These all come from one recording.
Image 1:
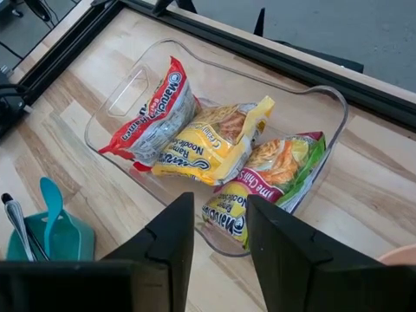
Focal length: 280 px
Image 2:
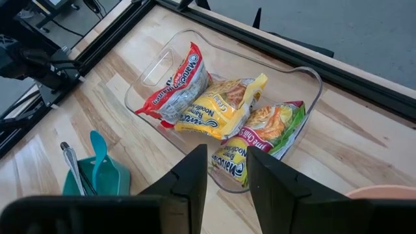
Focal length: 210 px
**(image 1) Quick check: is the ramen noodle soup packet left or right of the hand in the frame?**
Right

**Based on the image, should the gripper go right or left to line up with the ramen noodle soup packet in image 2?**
Right

